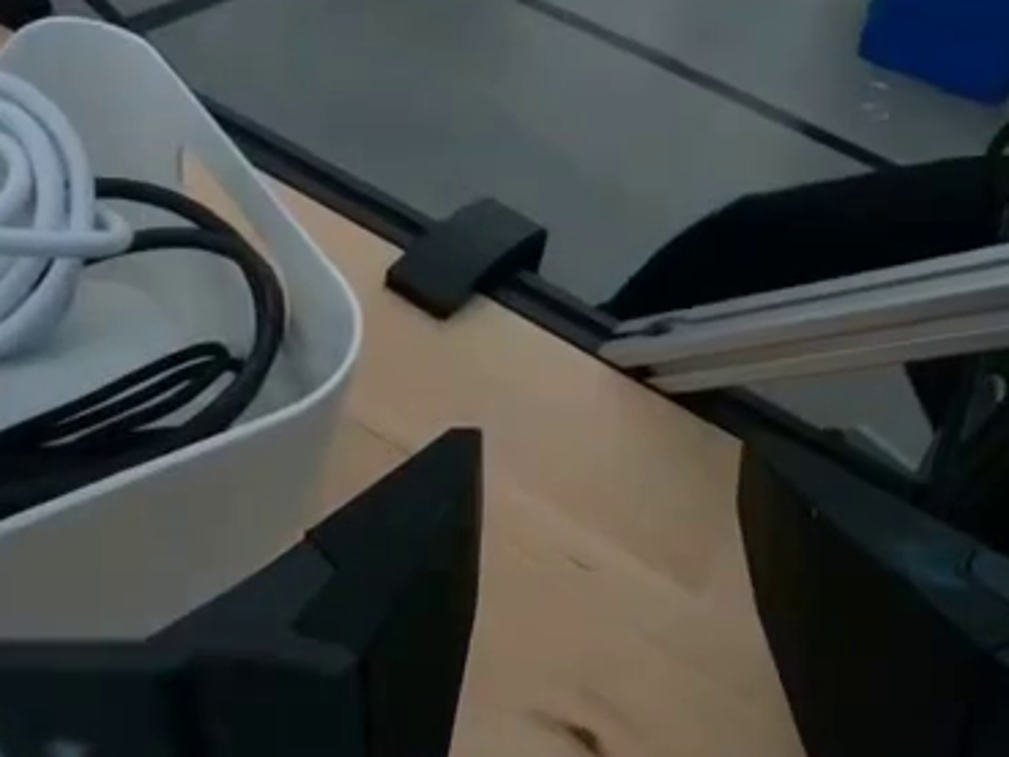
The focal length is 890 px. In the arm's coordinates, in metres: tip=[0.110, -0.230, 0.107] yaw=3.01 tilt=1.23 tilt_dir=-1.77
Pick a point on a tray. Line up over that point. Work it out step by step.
Tray: pixel (263, 233)
Spot straight below the gripper: below the picture
Offset right in the picture ≈ -0.066 m
Offset up in the picture ≈ 0.088 m
Picture right, in the arm's axes = (cos(yaw), sin(yaw)) = (cos(3.01), sin(3.01)) = (-0.991, 0.131)
Picture up, in the arm's axes = (-sin(yaw), cos(yaw)) = (-0.131, -0.991)
Move = offset right × picture right + offset up × picture up = -0.066 × (-0.991, 0.131) + 0.088 × (-0.131, -0.991) = (0.054, -0.096) m
New position = tip + move = (0.110, -0.230) + (0.054, -0.096) = (0.164, -0.326) m
Distance to move = √(0.054² + (-0.096)²) = 0.110 m
Already lined up (within 0.02 m)? 0.110 ≥ 0.02, so no
